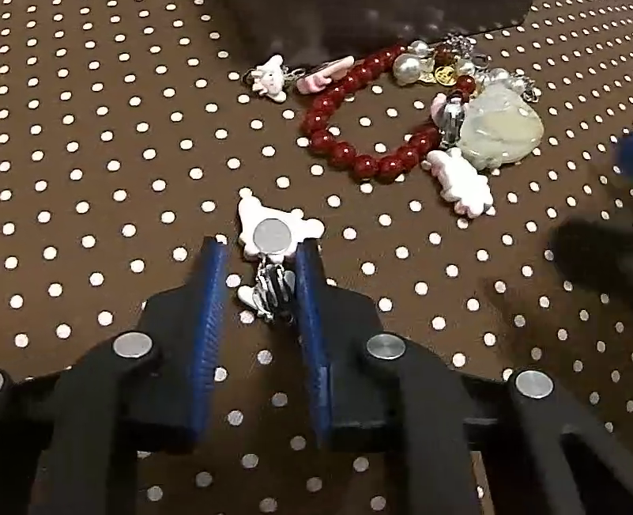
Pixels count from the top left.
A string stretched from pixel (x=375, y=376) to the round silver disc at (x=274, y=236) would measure 6.1 cm.
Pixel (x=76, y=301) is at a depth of 11.8 cm.
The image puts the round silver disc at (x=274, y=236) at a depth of 13.3 cm.
